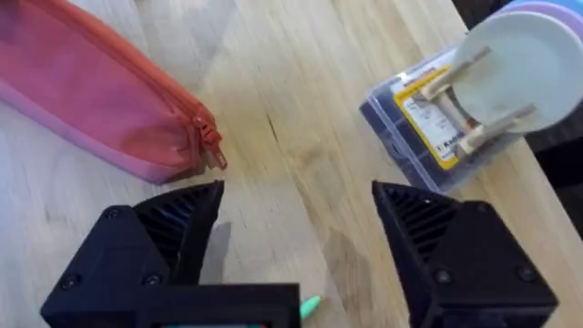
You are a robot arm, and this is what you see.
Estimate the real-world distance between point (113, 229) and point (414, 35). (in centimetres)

43.6

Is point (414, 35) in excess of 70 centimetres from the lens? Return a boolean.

False

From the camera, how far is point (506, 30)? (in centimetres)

30.6

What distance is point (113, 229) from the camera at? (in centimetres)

12.8

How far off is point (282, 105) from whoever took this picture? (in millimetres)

364

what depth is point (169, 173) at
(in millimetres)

292

